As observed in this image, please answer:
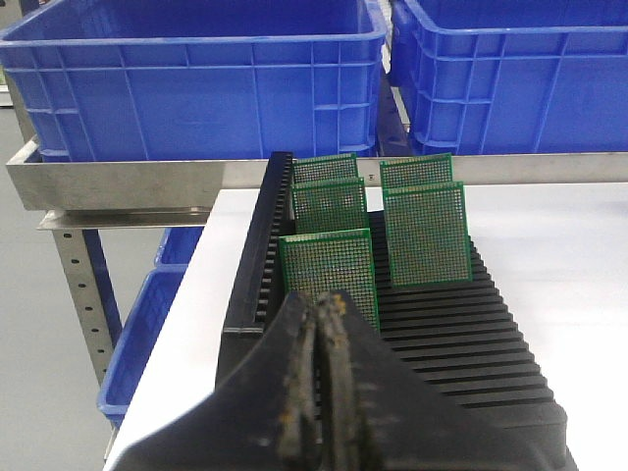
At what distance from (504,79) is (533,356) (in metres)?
0.346

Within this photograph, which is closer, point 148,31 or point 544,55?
point 544,55

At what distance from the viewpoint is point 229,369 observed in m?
0.237

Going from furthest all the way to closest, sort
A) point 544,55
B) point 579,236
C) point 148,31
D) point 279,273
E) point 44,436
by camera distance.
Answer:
point 44,436 > point 148,31 > point 544,55 > point 579,236 > point 279,273

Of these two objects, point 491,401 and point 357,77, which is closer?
point 491,401

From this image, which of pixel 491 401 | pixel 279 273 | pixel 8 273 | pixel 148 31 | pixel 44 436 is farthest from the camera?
pixel 8 273

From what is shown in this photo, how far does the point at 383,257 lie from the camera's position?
0.401 meters

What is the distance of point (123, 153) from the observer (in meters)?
0.588

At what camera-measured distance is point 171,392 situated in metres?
0.322

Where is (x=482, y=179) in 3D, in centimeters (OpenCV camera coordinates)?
(20.7, -4.3, 59.7)

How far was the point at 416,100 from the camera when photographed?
585 mm

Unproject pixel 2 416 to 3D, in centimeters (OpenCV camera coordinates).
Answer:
(-77.5, 50.3, 119.8)

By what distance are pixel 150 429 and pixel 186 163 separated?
1.142 ft

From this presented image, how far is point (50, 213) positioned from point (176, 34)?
363 mm

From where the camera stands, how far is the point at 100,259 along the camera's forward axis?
82.2 cm

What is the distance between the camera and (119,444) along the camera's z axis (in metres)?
0.293

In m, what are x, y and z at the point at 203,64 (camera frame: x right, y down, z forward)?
(-0.120, -0.161, 0.520)

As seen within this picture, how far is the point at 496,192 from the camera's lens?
0.573 metres

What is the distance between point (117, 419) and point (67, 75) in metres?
0.538

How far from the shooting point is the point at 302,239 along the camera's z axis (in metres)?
0.312

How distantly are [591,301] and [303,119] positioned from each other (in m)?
0.343

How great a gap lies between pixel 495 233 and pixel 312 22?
1.604ft

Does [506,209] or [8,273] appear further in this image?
[8,273]
